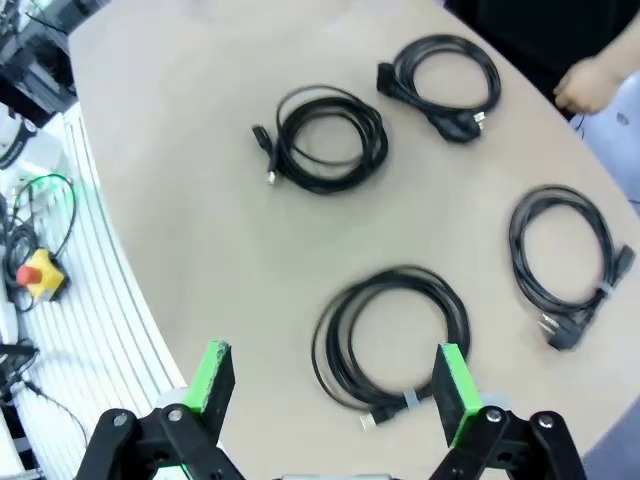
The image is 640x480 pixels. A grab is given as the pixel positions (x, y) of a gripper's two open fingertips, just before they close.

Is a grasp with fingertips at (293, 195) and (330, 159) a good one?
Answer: Yes

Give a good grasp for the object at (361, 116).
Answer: [[295, 199], [317, 147]]

